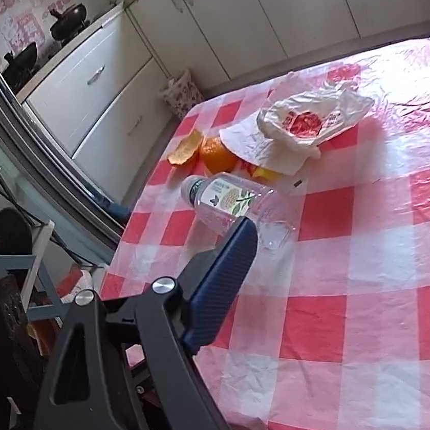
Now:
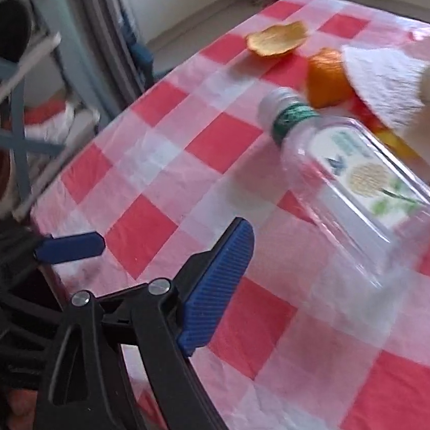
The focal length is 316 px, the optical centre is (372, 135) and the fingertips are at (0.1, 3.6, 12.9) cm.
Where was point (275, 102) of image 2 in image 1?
[186, 187]
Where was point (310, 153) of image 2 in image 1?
[202, 202]
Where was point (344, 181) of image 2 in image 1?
[220, 207]
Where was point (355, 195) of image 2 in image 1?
[224, 210]
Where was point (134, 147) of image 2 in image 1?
[133, 260]
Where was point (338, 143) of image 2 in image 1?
[214, 189]
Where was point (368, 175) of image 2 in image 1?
[229, 197]
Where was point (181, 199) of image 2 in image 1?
[167, 271]
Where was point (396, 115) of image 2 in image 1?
[260, 155]
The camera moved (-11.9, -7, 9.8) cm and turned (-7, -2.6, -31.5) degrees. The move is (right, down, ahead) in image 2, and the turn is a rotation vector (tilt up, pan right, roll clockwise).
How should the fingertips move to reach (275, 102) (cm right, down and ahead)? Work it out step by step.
Match in image 1: (186, 187)
Lens distortion: too large to triangulate
Estimated depth ~ 22.5 cm
Right of the camera ~ -7.1 cm
Down from the camera ~ -2.4 cm
Offset = (right, down, depth) - fingertips = (-7.1, -2.4, 22.5) - (0.1, 3.6, 12.9) = (-7.2, -6.0, 9.6) cm
Is that point where the fingertips would close? no
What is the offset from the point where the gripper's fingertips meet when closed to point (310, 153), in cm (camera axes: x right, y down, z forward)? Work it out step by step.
Match in image 1: (202, 202)
Lens distortion: too large to triangulate
Estimated depth ~ 18.1 cm
Right of the camera = (x - centre x) * depth / focal length = (310 - 372) * 18.1 / 316 = -3.6 cm
Down from the camera = (y - centre y) * depth / focal length = (153 - 135) * 18.1 / 316 = 1.0 cm
Offset = (right, down, depth) - fingertips = (-3.6, 1.0, 18.1) - (0.1, 3.6, 12.9) = (-3.7, -2.6, 5.2) cm
Is that point where the fingertips would close? no
